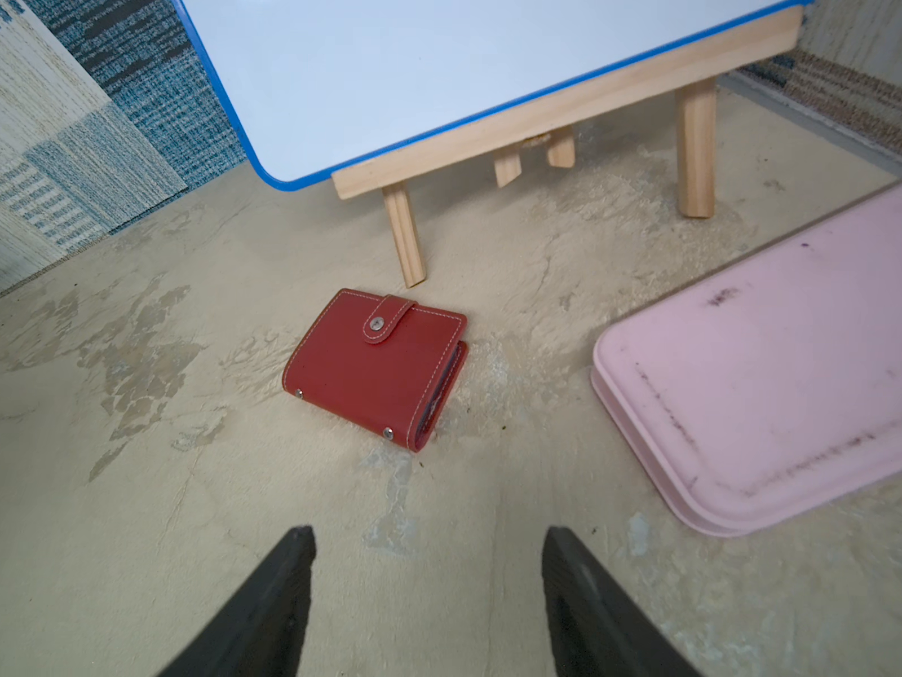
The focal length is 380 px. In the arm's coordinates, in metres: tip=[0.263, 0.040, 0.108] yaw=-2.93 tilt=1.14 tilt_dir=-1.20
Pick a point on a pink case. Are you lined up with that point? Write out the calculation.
Pink case: pixel (801, 364)
Where the gripper would land if it went straight down: (501, 592)
Offset right in the image ~ 0.131 m
Offset up in the image ~ 0.066 m
Image right, in the arm's axes = (cos(yaw), sin(yaw)) = (cos(-2.93), sin(-2.93)) = (-0.978, -0.210)
Image up, in the arm's axes = (-sin(yaw), cos(yaw)) = (0.210, -0.978)
Move = offset right * image right + offset up * image up = 0.131 * (-0.978, -0.210) + 0.066 * (0.210, -0.978) = (-0.114, -0.092) m
Target = tip + move = (0.263, 0.040) + (-0.114, -0.092) = (0.149, -0.052) m
Distance to move = sqrt((-0.114)**2 + (-0.092)**2) = 0.146 m
Lined up (within 0.02 m)? 0.146 >= 0.02, so no
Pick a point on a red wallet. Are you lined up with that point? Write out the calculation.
Red wallet: pixel (372, 366)
Where the gripper would land if it went straight down: (501, 592)
Offset right in the image ~ -0.063 m
Offset up in the image ~ 0.108 m
Image right, in the arm's axes = (cos(yaw), sin(yaw)) = (cos(-2.93), sin(-2.93)) = (-0.978, -0.210)
Image up, in the arm's axes = (-sin(yaw), cos(yaw)) = (0.210, -0.978)
Move = offset right * image right + offset up * image up = -0.063 * (-0.978, -0.210) + 0.108 * (0.210, -0.978) = (0.084, -0.092) m
Target = tip + move = (0.263, 0.040) + (0.084, -0.092) = (0.347, -0.052) m
Distance to move = sqrt(0.084**2 + (-0.092)**2) = 0.125 m
Lined up (within 0.02 m)? 0.125 >= 0.02, so no
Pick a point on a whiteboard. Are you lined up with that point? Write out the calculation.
Whiteboard: pixel (449, 70)
Where the gripper would land if it went straight down: (501, 592)
Offset right in the image ~ 0.016 m, after correcting for the viewing angle (in raw pixels, the point is left of the landing spot)
Offset up in the image ~ 0.205 m
Image right, in the arm's axes = (cos(yaw), sin(yaw)) = (cos(-2.93), sin(-2.93)) = (-0.978, -0.210)
Image up, in the arm's axes = (-sin(yaw), cos(yaw)) = (0.210, -0.978)
Move = offset right * image right + offset up * image up = 0.016 * (-0.978, -0.210) + 0.205 * (0.210, -0.978) = (0.027, -0.204) m
Target = tip + move = (0.263, 0.040) + (0.027, -0.204) = (0.290, -0.164) m
Distance to move = sqrt(0.027**2 + (-0.204)**2) = 0.206 m
Lined up (within 0.02 m)? 0.206 >= 0.02, so no
